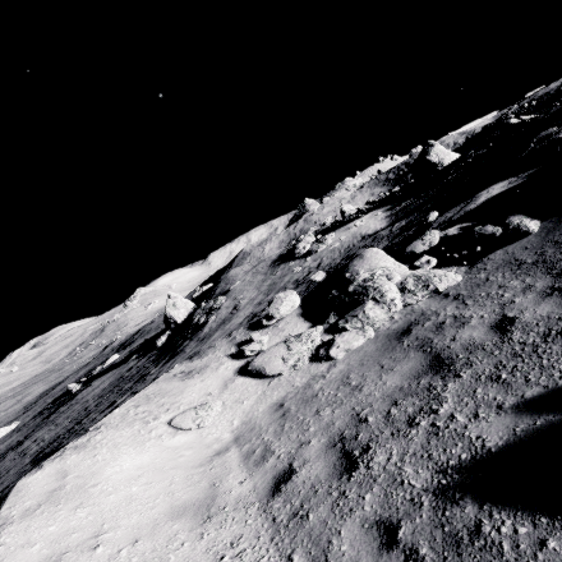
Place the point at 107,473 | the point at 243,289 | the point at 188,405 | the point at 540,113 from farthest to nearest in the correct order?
the point at 540,113
the point at 243,289
the point at 188,405
the point at 107,473

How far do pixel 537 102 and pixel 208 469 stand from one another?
195ft

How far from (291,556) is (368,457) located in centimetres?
155

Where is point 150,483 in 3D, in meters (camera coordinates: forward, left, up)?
(6.41, 2.19, -3.40)

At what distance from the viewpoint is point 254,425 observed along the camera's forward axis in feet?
25.2

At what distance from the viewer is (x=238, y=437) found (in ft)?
24.9

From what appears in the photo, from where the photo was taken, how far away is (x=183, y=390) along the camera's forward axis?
9.54m

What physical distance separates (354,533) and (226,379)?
5.91m

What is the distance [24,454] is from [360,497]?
1415 inches

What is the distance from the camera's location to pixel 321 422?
6.59m

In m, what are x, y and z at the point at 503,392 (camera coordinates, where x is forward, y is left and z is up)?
(5.10, -2.70, -1.39)

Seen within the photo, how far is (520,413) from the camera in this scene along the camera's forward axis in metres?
4.65

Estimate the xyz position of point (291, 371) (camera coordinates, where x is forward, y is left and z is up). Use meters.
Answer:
(9.02, -0.22, -2.05)

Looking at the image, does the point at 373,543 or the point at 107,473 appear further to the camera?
the point at 107,473

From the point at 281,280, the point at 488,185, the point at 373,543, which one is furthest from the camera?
the point at 281,280

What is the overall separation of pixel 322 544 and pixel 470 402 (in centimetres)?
253

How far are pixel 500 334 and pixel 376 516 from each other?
11.7ft

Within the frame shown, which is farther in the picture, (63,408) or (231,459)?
(63,408)

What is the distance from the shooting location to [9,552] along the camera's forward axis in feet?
16.6

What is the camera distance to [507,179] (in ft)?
65.5

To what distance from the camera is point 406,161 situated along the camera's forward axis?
7109 cm

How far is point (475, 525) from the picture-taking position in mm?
3619
